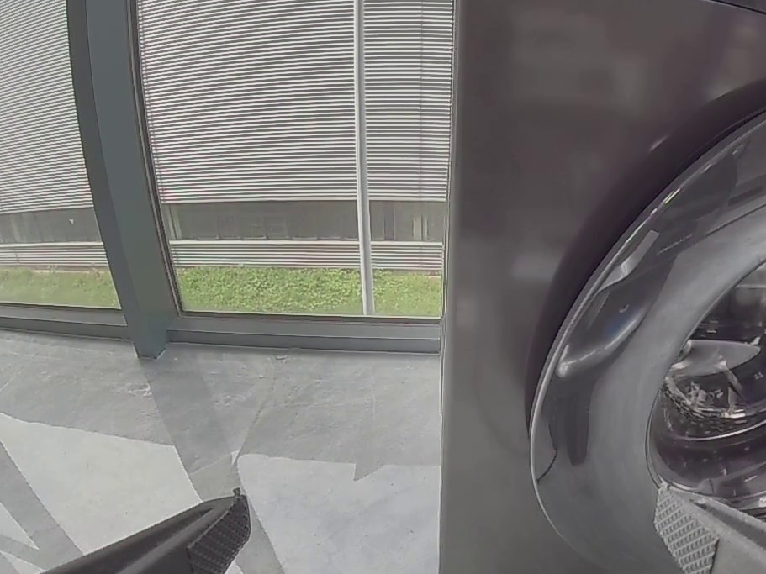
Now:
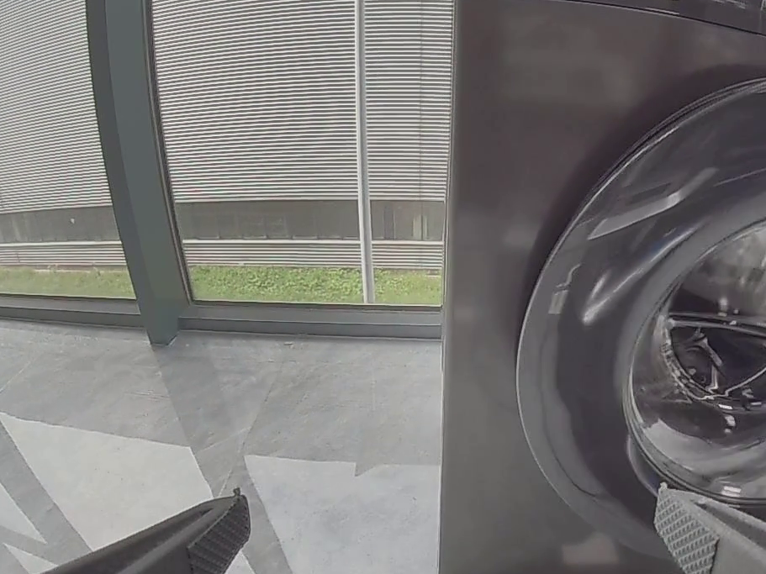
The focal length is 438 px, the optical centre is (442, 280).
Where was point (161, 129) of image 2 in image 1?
[149, 133]
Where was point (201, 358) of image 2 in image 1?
[190, 373]
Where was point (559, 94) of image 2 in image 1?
[585, 96]
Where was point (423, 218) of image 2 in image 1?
[424, 218]
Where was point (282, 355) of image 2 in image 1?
[274, 370]
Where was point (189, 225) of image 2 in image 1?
[188, 226]
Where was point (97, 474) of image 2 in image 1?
[80, 497]
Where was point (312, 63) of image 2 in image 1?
[305, 64]
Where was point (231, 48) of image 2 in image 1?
[221, 48]
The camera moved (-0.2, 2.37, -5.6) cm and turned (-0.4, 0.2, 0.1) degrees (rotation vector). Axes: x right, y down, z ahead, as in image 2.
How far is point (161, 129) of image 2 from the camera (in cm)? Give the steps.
Same point in image 1: (149, 133)
Lens distortion: too large to triangulate
Depth by eye ≈ 100.1 cm
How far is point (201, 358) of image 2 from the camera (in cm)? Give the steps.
Same point in image 1: (190, 373)
Lens distortion: too large to triangulate
Depth by eye ≈ 106.6 cm
